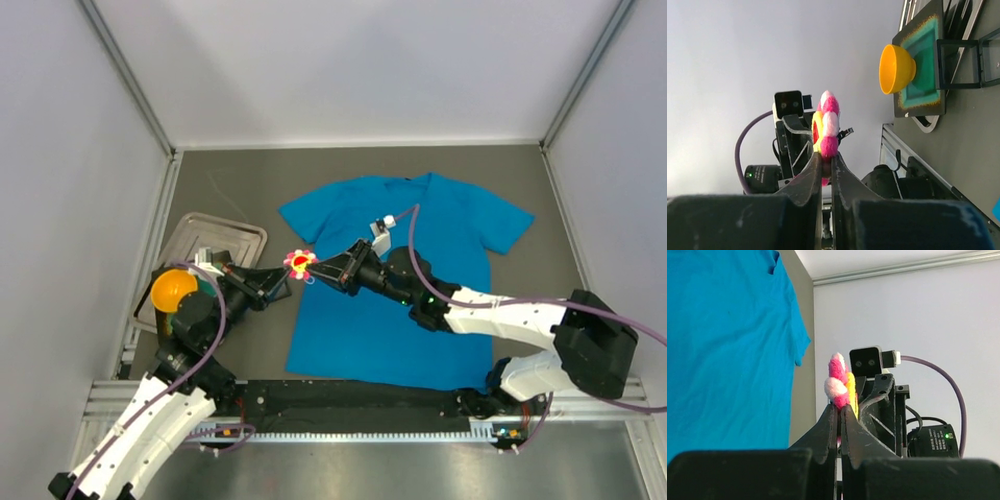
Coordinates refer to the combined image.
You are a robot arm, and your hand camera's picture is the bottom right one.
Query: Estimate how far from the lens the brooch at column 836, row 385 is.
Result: 0.138 m or so.
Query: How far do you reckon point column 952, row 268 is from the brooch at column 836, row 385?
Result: Best guess: 0.965 m.
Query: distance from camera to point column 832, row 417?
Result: 0.116 m or so.
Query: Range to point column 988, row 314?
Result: Looks like 0.820 m.
